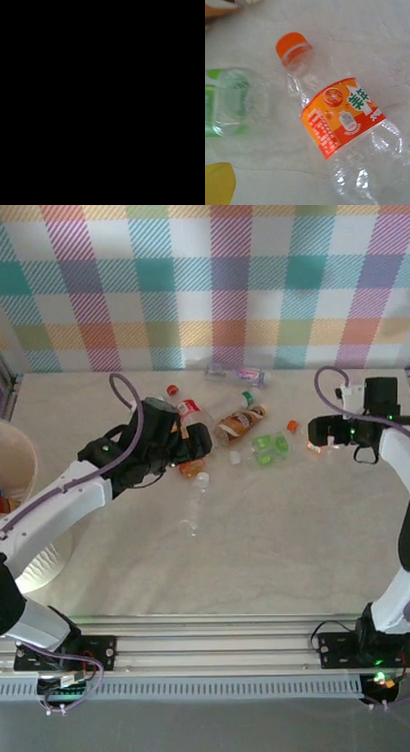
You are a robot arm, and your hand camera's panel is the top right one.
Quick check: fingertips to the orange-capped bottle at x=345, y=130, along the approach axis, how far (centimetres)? 5.1
